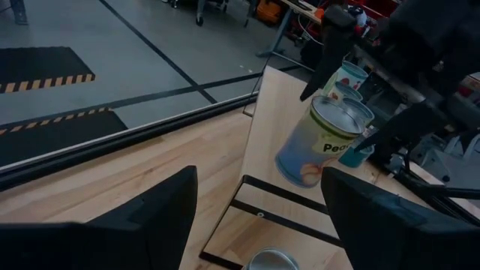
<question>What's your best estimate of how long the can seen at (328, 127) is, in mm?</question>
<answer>109 mm</answer>
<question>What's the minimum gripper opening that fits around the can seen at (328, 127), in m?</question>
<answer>0.06 m</answer>
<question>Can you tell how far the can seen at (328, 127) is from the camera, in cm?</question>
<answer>25 cm</answer>
